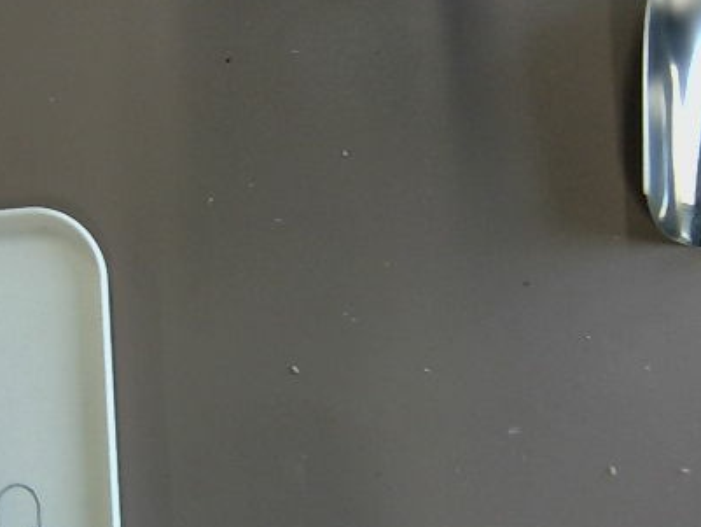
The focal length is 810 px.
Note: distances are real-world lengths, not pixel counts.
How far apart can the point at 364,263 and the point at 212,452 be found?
107mm

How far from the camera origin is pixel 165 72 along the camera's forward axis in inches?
14.63

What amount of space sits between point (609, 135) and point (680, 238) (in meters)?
0.053

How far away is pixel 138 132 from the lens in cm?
36.9

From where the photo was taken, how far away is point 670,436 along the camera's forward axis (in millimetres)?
351

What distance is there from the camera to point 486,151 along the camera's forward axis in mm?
365

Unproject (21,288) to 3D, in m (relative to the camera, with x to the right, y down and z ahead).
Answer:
(-0.151, 0.011, 0.359)

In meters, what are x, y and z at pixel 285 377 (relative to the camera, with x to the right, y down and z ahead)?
(-0.029, 0.050, 0.355)

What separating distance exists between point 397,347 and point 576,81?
142mm

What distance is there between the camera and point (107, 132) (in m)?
0.369

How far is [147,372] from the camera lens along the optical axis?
356 millimetres

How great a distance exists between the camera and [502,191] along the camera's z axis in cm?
36.3

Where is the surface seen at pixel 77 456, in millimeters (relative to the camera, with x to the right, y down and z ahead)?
(-121, 86, 350)

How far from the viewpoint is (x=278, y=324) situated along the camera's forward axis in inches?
14.10

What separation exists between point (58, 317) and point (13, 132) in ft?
0.301

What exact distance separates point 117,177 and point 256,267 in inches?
3.05

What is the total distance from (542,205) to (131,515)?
0.226m

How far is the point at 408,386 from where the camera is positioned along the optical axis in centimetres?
35.4
